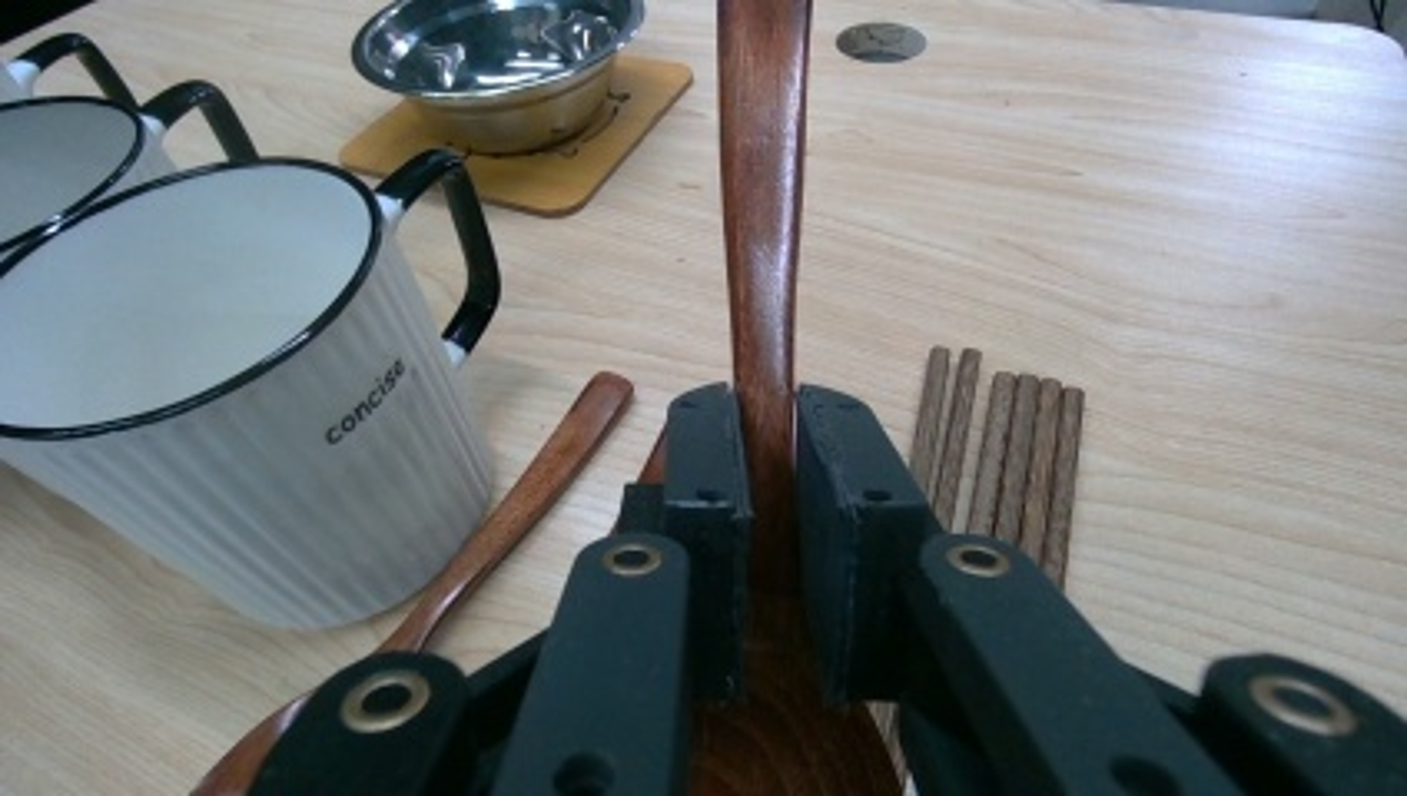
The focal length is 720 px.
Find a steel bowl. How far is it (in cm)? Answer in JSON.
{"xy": [499, 64], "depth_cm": 37.6}
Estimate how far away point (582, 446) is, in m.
0.230
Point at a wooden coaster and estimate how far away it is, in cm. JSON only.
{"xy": [545, 184], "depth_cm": 32.7}
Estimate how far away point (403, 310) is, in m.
0.163
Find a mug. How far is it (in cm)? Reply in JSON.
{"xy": [237, 406], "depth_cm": 13.2}
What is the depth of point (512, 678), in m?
0.066
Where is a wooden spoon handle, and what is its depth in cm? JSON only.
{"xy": [602, 402], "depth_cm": 23.9}
